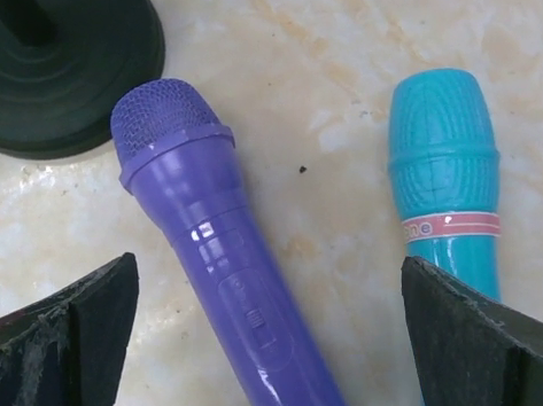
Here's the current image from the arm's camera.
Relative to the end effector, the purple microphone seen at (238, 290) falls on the left.
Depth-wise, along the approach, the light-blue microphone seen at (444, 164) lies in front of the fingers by 5.3 cm.
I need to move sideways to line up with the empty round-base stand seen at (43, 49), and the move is 10.6 cm left.
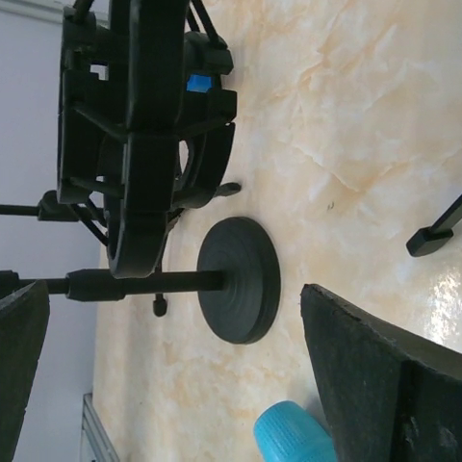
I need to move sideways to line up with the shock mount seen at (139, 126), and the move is 0.5 cm left.
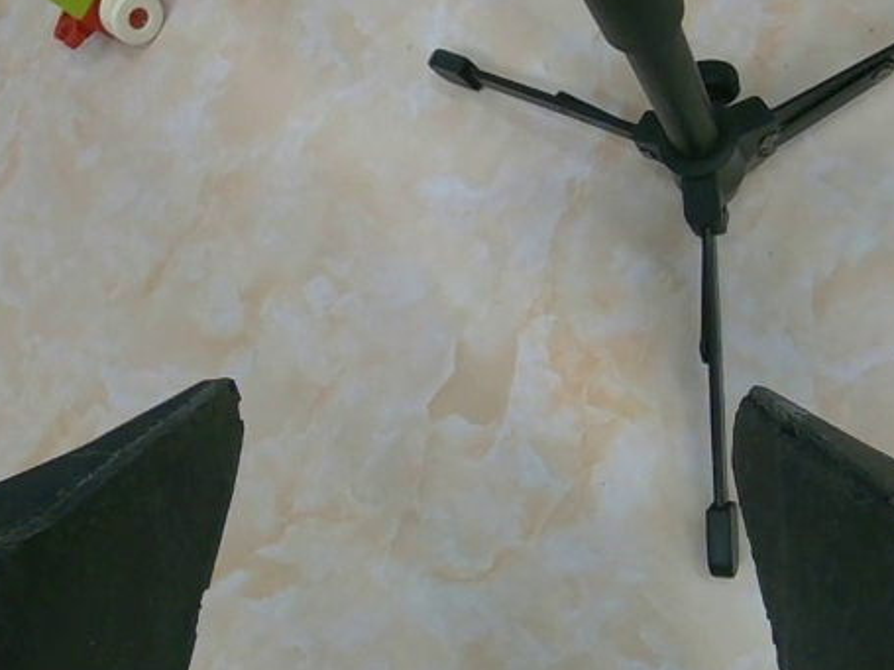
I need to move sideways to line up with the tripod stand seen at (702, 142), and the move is 6.2 cm right.
